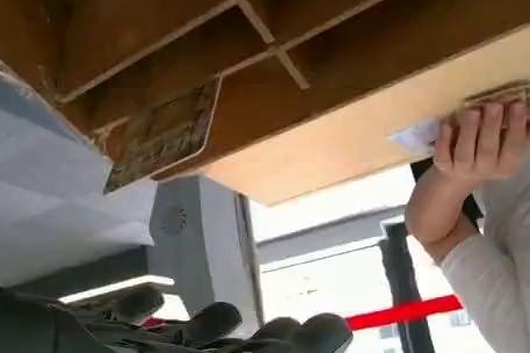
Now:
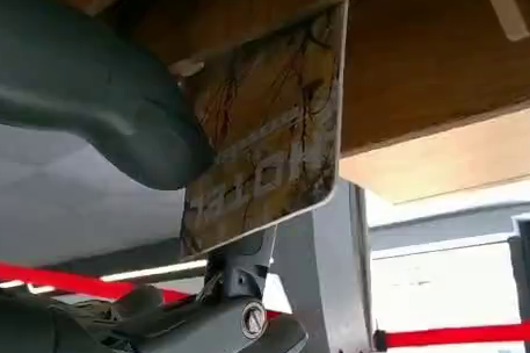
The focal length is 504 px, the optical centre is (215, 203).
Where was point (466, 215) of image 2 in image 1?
[343, 224]
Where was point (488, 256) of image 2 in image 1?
[364, 258]
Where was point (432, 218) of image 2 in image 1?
[313, 229]
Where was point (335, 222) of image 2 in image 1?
[225, 234]
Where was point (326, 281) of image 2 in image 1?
[220, 289]
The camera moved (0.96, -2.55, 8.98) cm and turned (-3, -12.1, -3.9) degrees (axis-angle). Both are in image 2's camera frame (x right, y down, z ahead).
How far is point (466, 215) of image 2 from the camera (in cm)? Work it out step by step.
Same point in image 1: (343, 224)
Lens distortion: small
With the camera's turn undone = (343, 224) rotated by (3, 12.1, 3.9) degrees = (463, 211)
Disparity in y = 211 − 215 = -4 px, too small to triangulate
Depth by eye ≈ 339.2 cm
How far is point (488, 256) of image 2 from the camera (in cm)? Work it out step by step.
Same point in image 1: (364, 258)
Lens distortion: small
With the camera's turn undone = (364, 258) rotated by (3, 12.1, 3.9) degrees = (485, 250)
Disparity in y = 250 − 256 = -6 px, too small to triangulate
Depth by eye ≈ 351.4 cm
